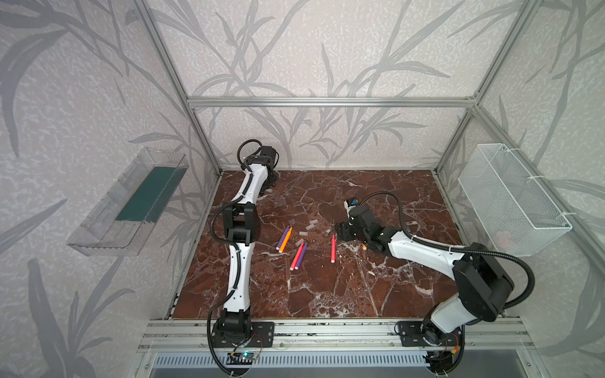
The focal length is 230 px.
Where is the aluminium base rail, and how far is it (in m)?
(160, 334), 0.766 m
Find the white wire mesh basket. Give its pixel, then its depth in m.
(522, 214), 0.625 m
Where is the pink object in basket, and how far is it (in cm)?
(504, 243), 73.8 cm
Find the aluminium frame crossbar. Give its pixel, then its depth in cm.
(461, 103), 96.9 cm
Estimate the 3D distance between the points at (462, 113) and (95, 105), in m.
1.297
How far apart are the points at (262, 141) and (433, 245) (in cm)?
89.7
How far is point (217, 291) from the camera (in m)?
0.845
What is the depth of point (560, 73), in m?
0.659
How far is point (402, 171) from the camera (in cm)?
123.9
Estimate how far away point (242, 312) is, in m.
0.657
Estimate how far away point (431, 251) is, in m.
0.526
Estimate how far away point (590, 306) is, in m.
0.583
